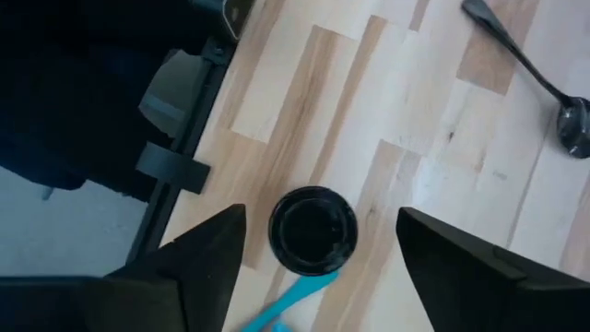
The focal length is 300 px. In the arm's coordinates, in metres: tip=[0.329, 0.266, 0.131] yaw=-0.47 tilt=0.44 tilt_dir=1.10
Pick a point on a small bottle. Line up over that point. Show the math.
Small bottle: pixel (313, 230)
Going straight down, the gripper lands at: (316, 211)
Gap right in the image ≈ -0.001 m
Gap up in the image ≈ -0.009 m
Image right, in the arm's axes = (cos(yaw), sin(yaw)) = (cos(-0.47), sin(-0.47)) = (0.892, -0.453)
Image up, in the arm's axes = (-sin(yaw), cos(yaw)) = (0.453, 0.892)
Move = gap right × image right + gap up × image up = -0.001 × (0.892, -0.453) + (-0.009) × (0.453, 0.892) = (-0.005, -0.008) m
New position = tip + move = (0.329, 0.266) + (-0.005, -0.008) = (0.324, 0.258) m
Distance to move = √((-0.005)² + (-0.008)²) = 0.009 m
Already lined up (within 0.02 m)? 0.009 < 0.02, so yes
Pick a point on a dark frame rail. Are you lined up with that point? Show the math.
Dark frame rail: pixel (191, 131)
Going straight down, the gripper lands at: (316, 211)
Gap right in the image ≈ -0.098 m
Gap up in the image ≈ 0.060 m
Image right, in the arm's axes = (cos(yaw), sin(yaw)) = (cos(-0.47), sin(-0.47)) = (0.892, -0.453)
Image up, in the arm's axes = (-sin(yaw), cos(yaw)) = (0.453, 0.892)
Move = gap right × image right + gap up × image up = -0.098 × (0.892, -0.453) + 0.060 × (0.453, 0.892) = (-0.060, 0.098) m
New position = tip + move = (0.329, 0.266) + (-0.060, 0.098) = (0.269, 0.364) m
Distance to move = √((-0.060)² + 0.098²) = 0.115 m
Lined up (within 0.02 m)? 0.115 ≥ 0.02, so no
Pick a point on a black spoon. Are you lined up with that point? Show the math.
Black spoon: pixel (525, 55)
Going straight down, the gripper lands at: (316, 211)
Gap right in the image ≈ 0.190 m
Gap up in the image ≈ 0.130 m
Image right, in the arm's axes = (cos(yaw), sin(yaw)) = (cos(-0.47), sin(-0.47)) = (0.892, -0.453)
Image up, in the arm's axes = (-sin(yaw), cos(yaw)) = (0.453, 0.892)
Move = gap right × image right + gap up × image up = 0.190 × (0.892, -0.453) + 0.130 × (0.453, 0.892) = (0.228, 0.030) m
New position = tip + move = (0.329, 0.266) + (0.228, 0.030) = (0.557, 0.296) m
Distance to move = √(0.228² + 0.030²) = 0.230 m
Lined up (within 0.02 m)? 0.230 ≥ 0.02, so no
